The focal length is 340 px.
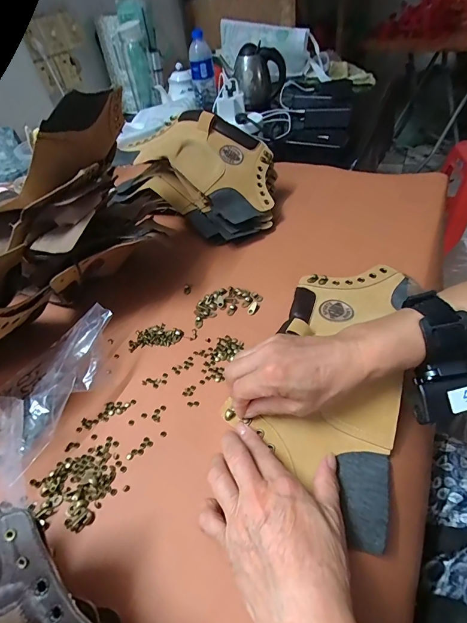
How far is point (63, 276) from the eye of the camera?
38.9cm

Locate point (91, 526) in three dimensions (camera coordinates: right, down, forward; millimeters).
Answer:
(-116, 176, 277)

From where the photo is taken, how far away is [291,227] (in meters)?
0.578

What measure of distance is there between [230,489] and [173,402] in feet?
0.410

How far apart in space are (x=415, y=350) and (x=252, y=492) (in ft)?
0.535

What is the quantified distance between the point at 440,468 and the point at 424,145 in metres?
1.542

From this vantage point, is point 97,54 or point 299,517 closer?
point 299,517

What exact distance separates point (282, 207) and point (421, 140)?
1.251m

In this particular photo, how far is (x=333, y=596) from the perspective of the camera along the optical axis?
19.0 cm

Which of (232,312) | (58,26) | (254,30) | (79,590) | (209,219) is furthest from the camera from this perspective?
(254,30)

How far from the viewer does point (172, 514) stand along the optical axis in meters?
0.280

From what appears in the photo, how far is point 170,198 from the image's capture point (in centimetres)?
55.7

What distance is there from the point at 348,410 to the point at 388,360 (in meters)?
0.067

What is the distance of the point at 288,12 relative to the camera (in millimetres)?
1106

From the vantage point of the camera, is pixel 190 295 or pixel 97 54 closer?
pixel 190 295

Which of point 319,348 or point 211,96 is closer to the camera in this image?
point 319,348

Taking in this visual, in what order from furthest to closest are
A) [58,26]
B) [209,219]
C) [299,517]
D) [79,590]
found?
[58,26] → [209,219] → [79,590] → [299,517]

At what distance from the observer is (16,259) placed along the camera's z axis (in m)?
0.378

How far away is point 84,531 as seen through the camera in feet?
0.902

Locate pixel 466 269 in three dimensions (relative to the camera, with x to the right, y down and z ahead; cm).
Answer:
(45.0, -8.2, 65.8)

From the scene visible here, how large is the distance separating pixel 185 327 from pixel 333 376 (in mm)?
209

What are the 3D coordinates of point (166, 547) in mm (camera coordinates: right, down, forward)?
(-52, 183, 264)

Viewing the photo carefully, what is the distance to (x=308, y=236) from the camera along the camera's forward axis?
2.039 ft
